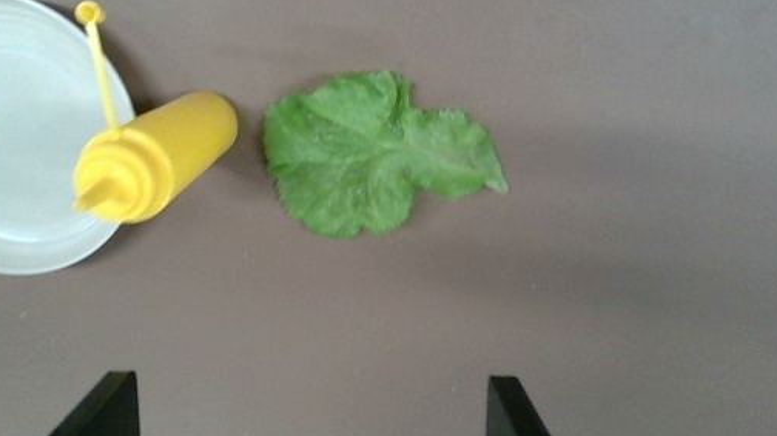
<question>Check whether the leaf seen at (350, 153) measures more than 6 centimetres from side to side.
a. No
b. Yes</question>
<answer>b.</answer>
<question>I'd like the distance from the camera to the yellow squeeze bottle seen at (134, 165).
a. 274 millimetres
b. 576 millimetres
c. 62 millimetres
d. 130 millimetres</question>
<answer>a.</answer>
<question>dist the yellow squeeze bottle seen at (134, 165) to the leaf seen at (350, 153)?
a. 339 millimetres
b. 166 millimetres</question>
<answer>b.</answer>
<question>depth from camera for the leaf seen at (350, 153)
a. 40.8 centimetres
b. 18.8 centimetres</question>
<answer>a.</answer>
